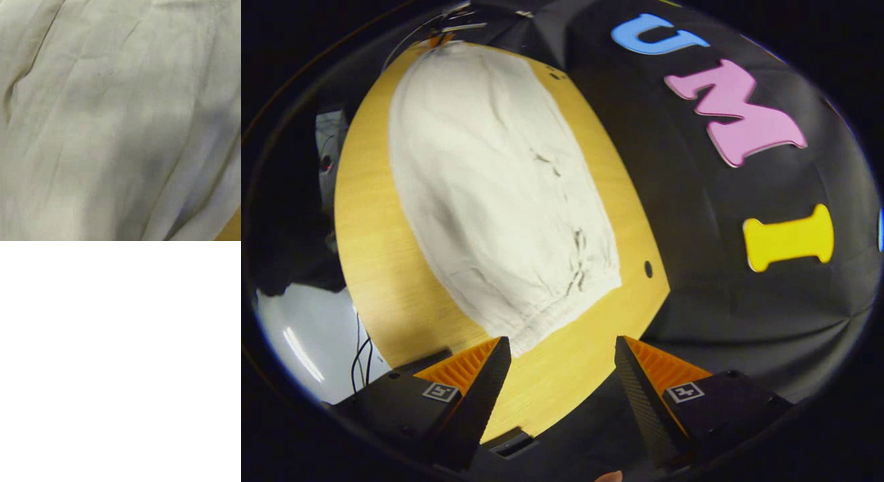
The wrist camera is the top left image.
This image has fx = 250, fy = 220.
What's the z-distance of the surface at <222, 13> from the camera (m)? 0.144 meters
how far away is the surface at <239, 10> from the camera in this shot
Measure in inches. 5.5 inches
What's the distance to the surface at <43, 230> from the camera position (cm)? 14.5 centimeters
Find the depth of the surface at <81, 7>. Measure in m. 0.197 meters
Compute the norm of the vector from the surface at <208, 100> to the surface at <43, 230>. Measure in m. 0.145 meters
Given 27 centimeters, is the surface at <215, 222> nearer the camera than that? yep
